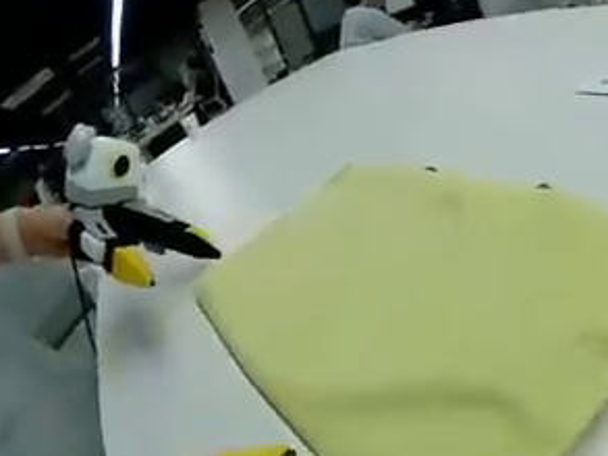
Q: is the surface at x=596, y=367 further away than 23 cm from cam
Reply YES or NO.
A: NO.
Q: Determine whether the surface at x=194, y=23 or the surface at x=111, y=208 is closer to the camera.
A: The surface at x=111, y=208.
Q: Please tell me the depth of the surface at x=436, y=334 as seen from the camera.
A: 20.5 cm.
Q: What's the range from the camera to the surface at x=490, y=378?
A: 16.6 cm.
Q: What's the camera depth reading for the surface at x=287, y=152?
A: 69.7 cm.
Q: Estimate, in the real 3D scene, the distance from the surface at x=111, y=208 to the surface at x=490, y=378.
A: 41.5 cm.
Q: Looking at this photo, what's the depth of the surface at x=198, y=266?
A: 48.0 cm.
